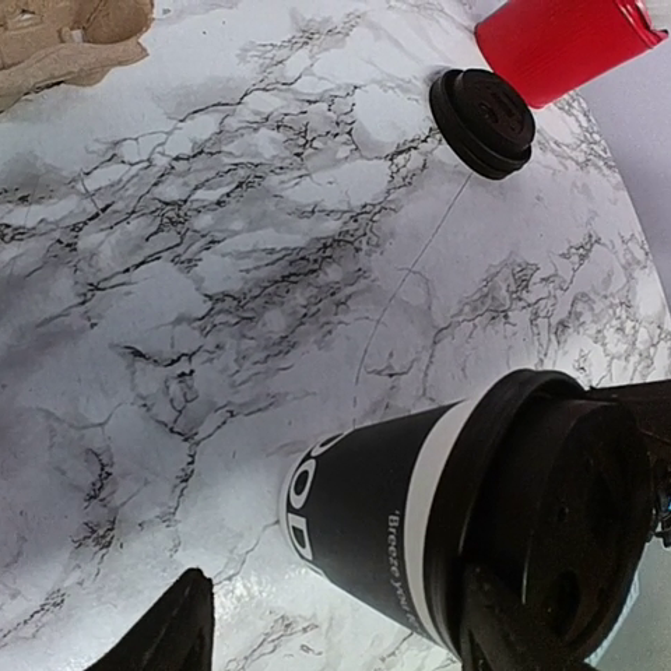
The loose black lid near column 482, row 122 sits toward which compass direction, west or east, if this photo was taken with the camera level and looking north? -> east
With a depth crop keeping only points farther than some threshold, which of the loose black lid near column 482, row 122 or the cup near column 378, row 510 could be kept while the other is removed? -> the loose black lid
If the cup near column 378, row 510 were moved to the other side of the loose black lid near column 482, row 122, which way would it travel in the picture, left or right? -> right
